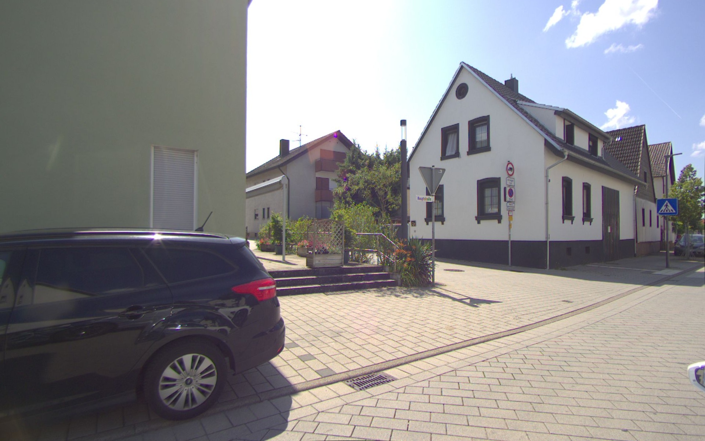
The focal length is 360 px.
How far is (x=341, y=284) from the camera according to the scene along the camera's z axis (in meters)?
8.74

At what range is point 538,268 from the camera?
1384cm

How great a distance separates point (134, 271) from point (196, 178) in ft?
14.6

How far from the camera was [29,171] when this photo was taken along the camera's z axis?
5.63m

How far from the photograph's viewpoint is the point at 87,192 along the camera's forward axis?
6.03m

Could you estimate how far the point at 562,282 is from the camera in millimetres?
10343

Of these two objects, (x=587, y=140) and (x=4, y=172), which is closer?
(x=4, y=172)

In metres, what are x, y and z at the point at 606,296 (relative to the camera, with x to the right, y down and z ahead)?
(6.02, 1.67, 8.65)

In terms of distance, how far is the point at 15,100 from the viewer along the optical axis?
5.56 m

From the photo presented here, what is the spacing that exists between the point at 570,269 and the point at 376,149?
1697 cm

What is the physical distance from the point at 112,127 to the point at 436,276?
8.99 m

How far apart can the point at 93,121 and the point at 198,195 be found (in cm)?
199

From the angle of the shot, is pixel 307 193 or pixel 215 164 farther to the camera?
pixel 307 193

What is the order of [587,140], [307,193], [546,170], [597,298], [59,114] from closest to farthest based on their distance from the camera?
1. [59,114]
2. [597,298]
3. [546,170]
4. [587,140]
5. [307,193]

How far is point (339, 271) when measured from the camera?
30.7ft

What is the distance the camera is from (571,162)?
1689 cm

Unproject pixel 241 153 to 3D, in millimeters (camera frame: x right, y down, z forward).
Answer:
(-2348, -1371, 7440)

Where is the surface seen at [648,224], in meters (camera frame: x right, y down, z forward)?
(23.37, 0.10, 28.83)

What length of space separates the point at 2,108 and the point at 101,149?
1.31m

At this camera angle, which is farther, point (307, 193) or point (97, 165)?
point (307, 193)

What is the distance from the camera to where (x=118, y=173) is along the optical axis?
6.30 meters

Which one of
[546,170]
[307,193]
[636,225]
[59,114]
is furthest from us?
[307,193]

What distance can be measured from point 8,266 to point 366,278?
7404mm
